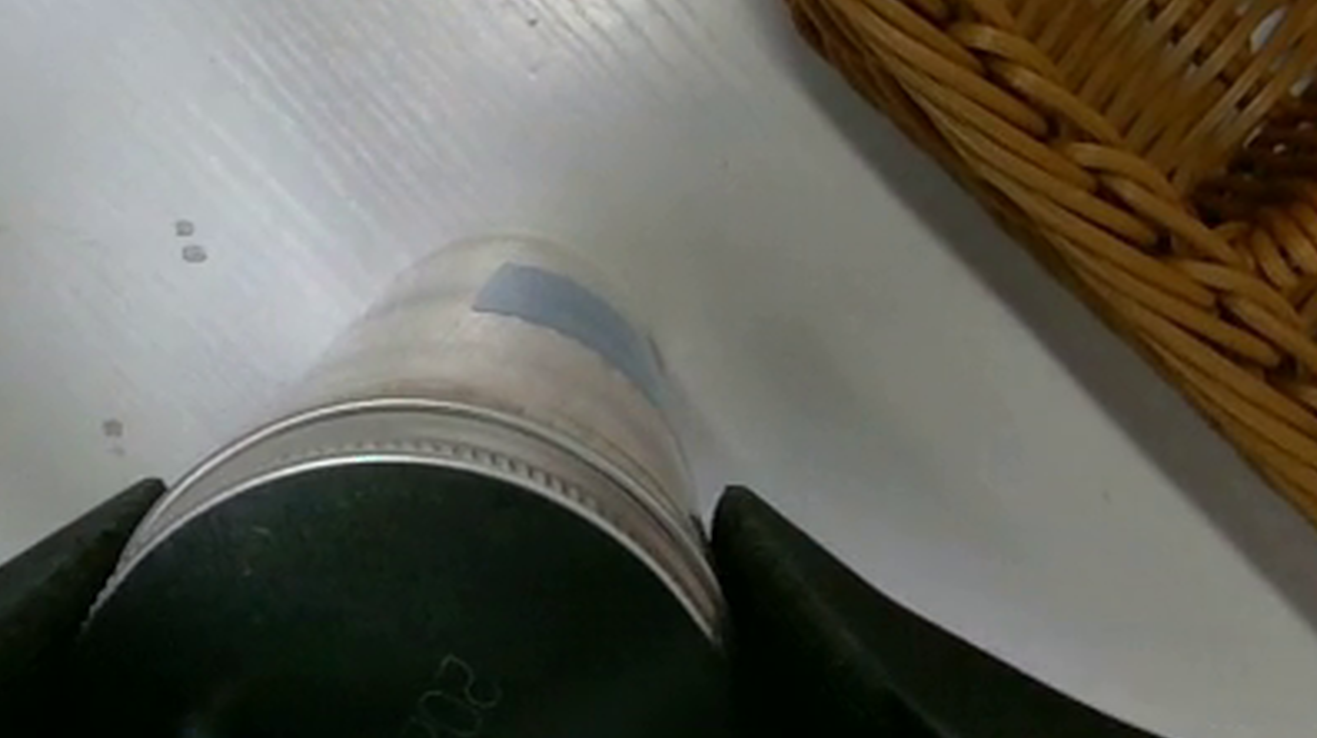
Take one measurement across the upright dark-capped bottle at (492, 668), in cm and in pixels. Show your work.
Real size ~ 5.1 cm
Edges: (77, 720), (727, 639)
Size in the image = sqrt((727 - 77)**2 + (720 - 639)**2) = 655 px
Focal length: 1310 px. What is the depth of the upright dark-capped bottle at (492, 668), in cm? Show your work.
Depth = focal length * real size / size in the image = 1310 * 5.1 / 655 = 10.2 cm
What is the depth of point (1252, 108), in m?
0.221
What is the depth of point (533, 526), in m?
0.098
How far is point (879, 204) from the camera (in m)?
0.236
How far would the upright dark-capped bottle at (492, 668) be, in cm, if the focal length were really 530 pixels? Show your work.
Depth = focal length * real size / size in the image = 530 * 5.1 / 655 = 4.1 cm
